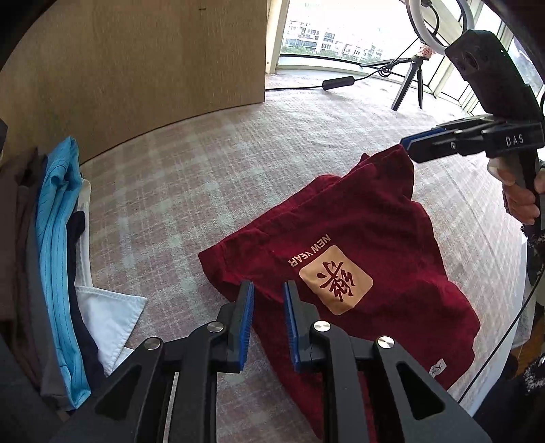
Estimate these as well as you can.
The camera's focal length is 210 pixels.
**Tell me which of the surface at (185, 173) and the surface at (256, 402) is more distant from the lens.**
the surface at (185, 173)

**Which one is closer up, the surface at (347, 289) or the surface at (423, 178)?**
the surface at (347, 289)

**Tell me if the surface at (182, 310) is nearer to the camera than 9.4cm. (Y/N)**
N

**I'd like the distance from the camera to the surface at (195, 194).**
17.1cm

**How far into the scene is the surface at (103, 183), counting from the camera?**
16.1cm

